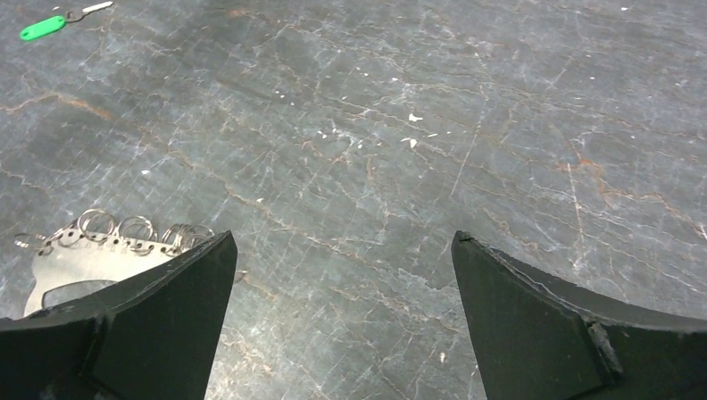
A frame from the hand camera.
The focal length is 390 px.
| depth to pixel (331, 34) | 374 mm |
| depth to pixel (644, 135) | 295 mm |
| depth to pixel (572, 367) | 72 mm |
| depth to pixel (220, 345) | 248 mm |
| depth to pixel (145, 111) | 347 mm |
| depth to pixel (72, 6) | 429 mm |
